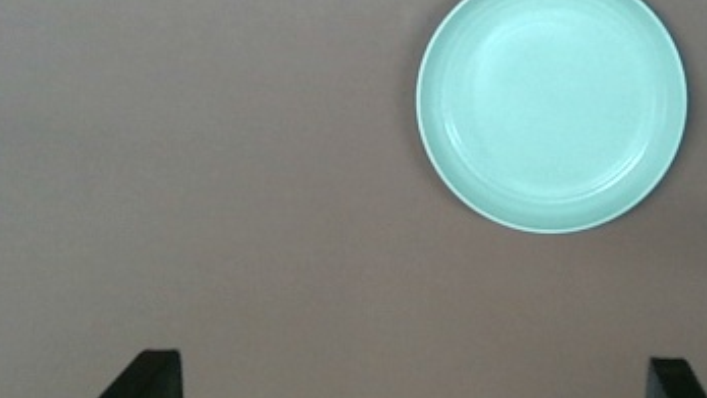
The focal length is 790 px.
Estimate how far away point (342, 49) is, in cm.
61.9
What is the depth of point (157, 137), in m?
0.643
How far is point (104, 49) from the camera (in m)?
0.636
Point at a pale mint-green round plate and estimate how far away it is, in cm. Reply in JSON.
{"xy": [551, 102], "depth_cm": 60.6}
